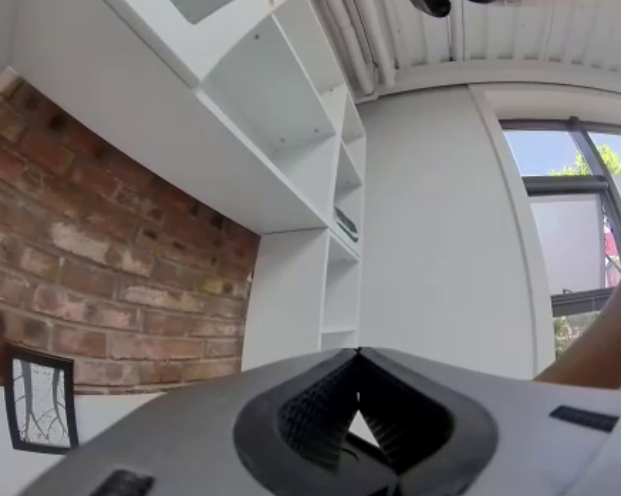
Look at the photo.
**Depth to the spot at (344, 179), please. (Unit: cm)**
roughly 89.2 centimetres

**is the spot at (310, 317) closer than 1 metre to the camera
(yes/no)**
yes

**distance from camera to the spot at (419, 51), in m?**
roughly 1.243 metres

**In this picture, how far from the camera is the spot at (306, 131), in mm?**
roughly 669 millimetres

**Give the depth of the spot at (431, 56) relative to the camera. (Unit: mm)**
roughly 1231 millimetres

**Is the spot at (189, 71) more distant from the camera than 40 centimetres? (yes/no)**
no

